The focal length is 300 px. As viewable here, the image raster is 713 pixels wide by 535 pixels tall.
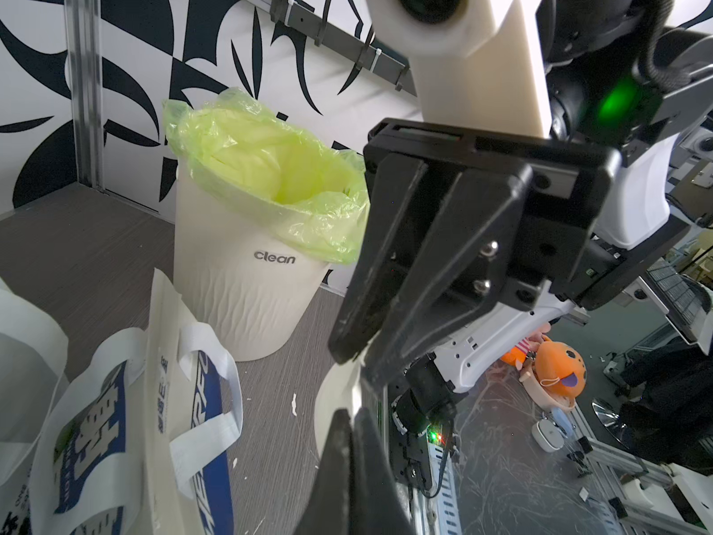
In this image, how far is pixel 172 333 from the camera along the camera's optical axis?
0.23 metres

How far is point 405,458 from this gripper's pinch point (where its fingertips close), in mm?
468

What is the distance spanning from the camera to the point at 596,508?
60.2cm

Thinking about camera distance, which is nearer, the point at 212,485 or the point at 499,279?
the point at 499,279

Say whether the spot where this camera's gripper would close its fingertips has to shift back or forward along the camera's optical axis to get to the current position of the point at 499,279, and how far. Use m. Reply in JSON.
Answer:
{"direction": "forward", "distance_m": 0.032}

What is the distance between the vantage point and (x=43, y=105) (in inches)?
19.65

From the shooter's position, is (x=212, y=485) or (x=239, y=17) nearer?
(x=212, y=485)

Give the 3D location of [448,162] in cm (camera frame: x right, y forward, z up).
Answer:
(3.3, 11.0, 3.6)

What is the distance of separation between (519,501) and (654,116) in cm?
60.3

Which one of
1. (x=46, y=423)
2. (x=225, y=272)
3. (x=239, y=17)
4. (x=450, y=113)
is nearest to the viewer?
(x=450, y=113)

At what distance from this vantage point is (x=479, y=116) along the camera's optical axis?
0.385 ft

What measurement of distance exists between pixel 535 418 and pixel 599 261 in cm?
49.7

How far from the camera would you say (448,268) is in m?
0.10

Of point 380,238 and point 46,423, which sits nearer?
point 380,238

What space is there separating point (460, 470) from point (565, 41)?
585mm

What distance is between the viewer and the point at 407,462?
1.605ft

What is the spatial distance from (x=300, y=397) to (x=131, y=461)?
34.5 cm

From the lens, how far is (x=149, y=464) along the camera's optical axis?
163 millimetres

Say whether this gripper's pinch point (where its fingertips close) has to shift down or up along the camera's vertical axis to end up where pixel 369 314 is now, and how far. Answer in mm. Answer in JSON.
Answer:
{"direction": "up", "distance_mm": 32}

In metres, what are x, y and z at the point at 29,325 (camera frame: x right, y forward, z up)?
(-0.230, 0.203, -0.038)

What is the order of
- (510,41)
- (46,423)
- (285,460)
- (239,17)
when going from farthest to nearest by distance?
1. (239,17)
2. (285,460)
3. (46,423)
4. (510,41)

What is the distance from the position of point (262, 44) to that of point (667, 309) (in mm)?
813

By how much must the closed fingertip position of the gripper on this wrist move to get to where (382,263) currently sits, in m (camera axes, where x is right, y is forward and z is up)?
(0.012, 0.010, 0.049)

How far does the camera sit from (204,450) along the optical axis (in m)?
0.21

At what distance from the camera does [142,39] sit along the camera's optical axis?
0.51m

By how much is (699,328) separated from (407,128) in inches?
28.04

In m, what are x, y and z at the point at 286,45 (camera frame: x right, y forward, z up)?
(-0.124, 0.512, 0.368)
